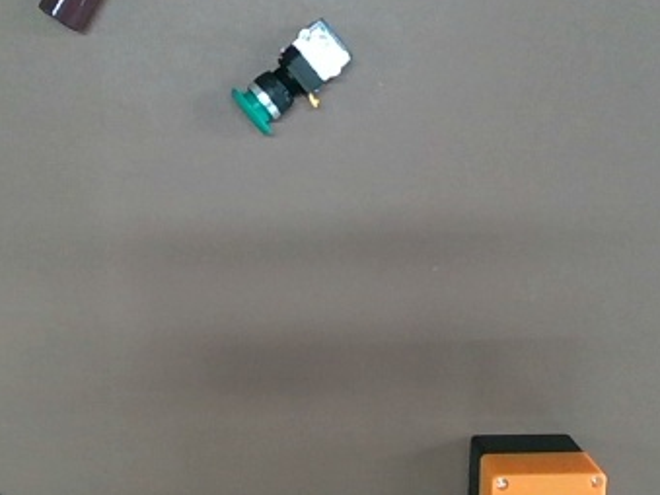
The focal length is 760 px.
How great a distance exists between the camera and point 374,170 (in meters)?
0.527

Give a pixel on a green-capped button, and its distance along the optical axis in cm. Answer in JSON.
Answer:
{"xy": [289, 80], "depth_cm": 49.3}

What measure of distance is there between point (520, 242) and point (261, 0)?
0.805ft

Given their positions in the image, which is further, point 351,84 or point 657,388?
point 657,388

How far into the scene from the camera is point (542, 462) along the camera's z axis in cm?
53.0

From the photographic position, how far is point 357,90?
51.6cm

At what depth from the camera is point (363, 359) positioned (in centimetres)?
55.3

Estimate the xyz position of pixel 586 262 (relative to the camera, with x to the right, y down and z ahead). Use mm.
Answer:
(182, 10, 547)

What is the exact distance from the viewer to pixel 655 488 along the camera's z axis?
1.915ft

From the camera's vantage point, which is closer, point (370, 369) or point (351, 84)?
point (351, 84)

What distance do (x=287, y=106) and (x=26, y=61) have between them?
18.2cm

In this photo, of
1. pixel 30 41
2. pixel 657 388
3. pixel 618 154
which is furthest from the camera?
pixel 657 388

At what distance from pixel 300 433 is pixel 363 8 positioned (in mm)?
306

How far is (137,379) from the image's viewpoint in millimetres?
547

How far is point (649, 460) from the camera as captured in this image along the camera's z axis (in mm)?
579

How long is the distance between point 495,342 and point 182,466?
0.821 ft

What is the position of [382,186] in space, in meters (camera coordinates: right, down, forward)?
(0.036, -0.043, 0.530)

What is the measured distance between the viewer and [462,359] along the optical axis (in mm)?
557
